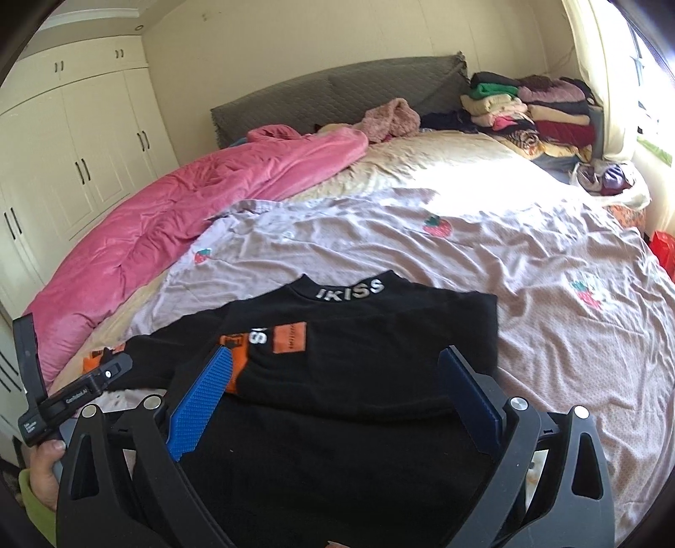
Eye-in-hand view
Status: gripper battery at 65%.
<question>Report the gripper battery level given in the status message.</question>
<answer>The gripper battery is at 65%.</answer>
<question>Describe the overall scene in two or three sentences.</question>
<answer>A black long-sleeved top with orange patches is spread out on a bed covered by a pale sheet with strawberry designs, with a pink duvet pushed to one side. Folded clothes are stacked near the headboard by a bright window, and white cupboards line the left wall. Black gripper jaws, one with a blue pad, are in the foreground, and a hand holds a black device at the left edge.</answer>
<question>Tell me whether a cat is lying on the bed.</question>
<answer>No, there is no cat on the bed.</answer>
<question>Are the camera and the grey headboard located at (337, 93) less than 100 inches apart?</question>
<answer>yes</answer>
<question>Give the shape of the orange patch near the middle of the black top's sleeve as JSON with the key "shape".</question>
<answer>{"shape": "rectangular"}</answer>
